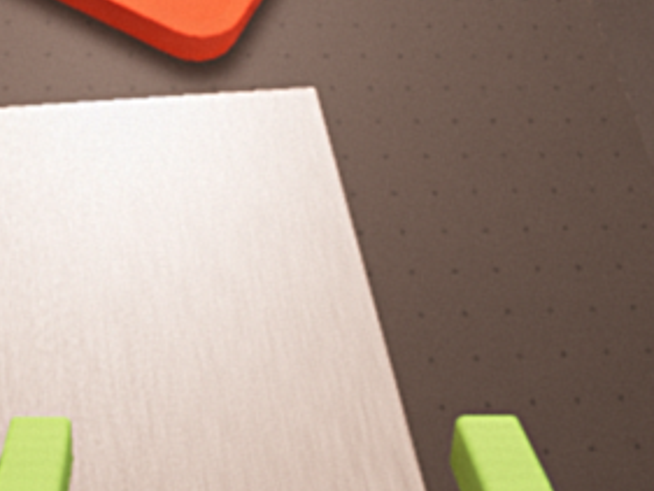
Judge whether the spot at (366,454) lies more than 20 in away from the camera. No.
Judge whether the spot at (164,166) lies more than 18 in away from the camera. No.
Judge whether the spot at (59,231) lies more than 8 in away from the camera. Yes.
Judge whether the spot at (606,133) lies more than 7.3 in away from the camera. Yes.
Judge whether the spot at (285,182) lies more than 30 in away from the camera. No.
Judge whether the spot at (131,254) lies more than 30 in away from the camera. No.
